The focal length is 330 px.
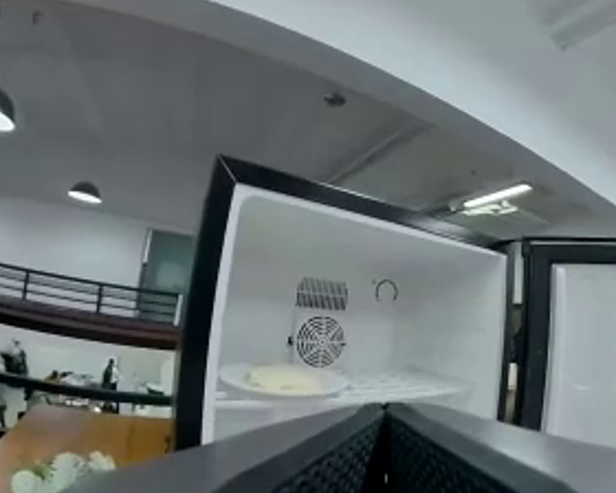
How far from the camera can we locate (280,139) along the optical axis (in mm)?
3699

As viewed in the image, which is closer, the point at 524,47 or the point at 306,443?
the point at 306,443

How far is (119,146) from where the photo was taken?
13.219 ft

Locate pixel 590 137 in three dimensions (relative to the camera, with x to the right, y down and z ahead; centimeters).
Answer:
(240.4, -97.8, 213.4)

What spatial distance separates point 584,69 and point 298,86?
2676 millimetres

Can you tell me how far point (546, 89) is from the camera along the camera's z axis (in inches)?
75.22

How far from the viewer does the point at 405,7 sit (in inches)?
57.94

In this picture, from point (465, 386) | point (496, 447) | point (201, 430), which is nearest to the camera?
point (496, 447)

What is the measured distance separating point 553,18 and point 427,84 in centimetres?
182.2

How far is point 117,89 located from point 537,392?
3.909m

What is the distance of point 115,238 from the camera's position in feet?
17.861

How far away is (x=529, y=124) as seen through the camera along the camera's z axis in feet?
5.800

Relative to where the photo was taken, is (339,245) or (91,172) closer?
(339,245)

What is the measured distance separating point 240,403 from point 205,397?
0.059 metres

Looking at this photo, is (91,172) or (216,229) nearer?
(216,229)

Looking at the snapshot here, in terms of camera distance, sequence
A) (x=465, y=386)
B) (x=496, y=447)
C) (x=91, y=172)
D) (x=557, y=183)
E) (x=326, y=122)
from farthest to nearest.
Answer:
1. (x=91, y=172)
2. (x=326, y=122)
3. (x=557, y=183)
4. (x=465, y=386)
5. (x=496, y=447)

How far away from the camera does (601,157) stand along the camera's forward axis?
2186mm

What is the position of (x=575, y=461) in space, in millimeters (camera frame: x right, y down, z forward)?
(57, 50, 51)

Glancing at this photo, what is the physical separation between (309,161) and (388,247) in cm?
386.3

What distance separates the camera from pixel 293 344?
1.638ft

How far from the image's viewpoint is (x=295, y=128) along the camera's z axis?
346.1cm

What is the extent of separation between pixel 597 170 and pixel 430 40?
2.009 meters

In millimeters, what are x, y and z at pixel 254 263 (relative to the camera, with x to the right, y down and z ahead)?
(-79, 24, 495)
